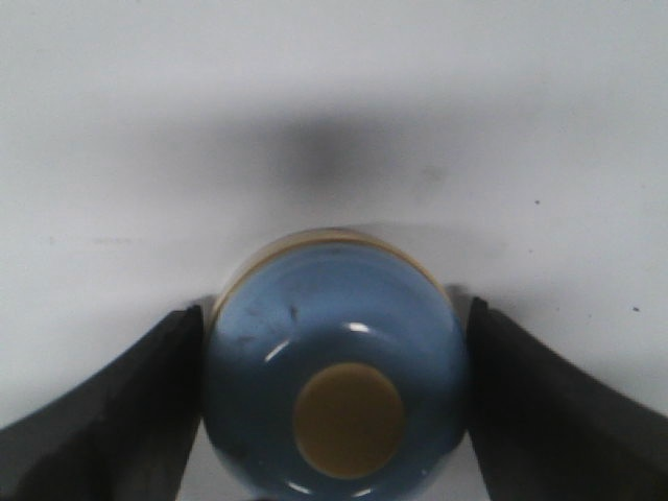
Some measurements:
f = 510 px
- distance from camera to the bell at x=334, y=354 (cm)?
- 9.5 centimeters
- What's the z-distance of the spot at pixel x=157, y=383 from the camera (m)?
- 0.090 meters
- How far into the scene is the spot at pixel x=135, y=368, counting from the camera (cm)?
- 8.8 centimeters
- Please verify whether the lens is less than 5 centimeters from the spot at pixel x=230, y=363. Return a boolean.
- false
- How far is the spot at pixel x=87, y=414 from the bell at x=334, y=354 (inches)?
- 1.6 inches
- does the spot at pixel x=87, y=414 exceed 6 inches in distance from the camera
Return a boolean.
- false
